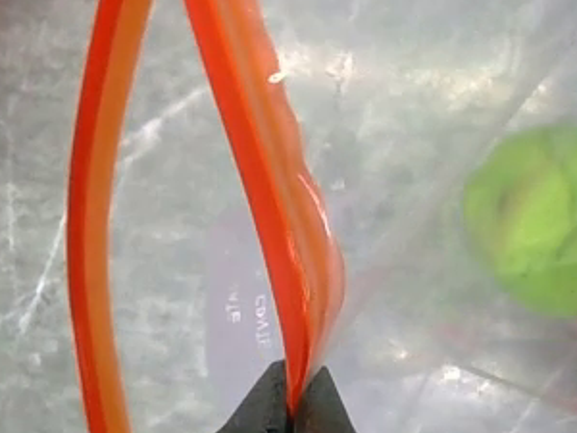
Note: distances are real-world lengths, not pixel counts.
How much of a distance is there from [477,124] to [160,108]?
0.181 metres

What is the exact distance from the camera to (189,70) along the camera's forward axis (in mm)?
425

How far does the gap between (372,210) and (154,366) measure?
0.546 ft

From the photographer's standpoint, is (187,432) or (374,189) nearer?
(374,189)

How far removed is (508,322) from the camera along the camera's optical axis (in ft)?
1.134

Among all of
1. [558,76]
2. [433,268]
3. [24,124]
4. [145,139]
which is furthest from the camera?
[24,124]

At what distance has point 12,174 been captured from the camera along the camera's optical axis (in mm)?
493

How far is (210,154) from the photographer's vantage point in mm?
420

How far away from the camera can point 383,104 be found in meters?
0.372

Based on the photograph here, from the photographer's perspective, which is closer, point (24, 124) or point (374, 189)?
point (374, 189)

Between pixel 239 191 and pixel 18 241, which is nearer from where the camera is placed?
pixel 239 191

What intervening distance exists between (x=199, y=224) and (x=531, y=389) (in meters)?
0.198

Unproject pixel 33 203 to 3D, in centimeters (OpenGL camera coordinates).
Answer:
(-16.0, 0.8, -48.5)

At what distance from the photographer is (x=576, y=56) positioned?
1.080 ft

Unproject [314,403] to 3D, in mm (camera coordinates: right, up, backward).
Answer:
(4, -29, -117)

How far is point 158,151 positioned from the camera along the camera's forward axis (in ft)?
1.434

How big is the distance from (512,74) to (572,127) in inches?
1.43

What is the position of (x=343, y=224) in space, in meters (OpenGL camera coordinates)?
(0.028, -0.004, -0.383)

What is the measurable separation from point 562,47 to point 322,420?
27.1 centimetres

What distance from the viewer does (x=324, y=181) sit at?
15.30 inches

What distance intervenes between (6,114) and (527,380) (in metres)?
0.354

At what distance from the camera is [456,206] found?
1.166ft

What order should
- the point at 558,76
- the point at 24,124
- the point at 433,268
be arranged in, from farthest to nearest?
the point at 24,124 → the point at 433,268 → the point at 558,76
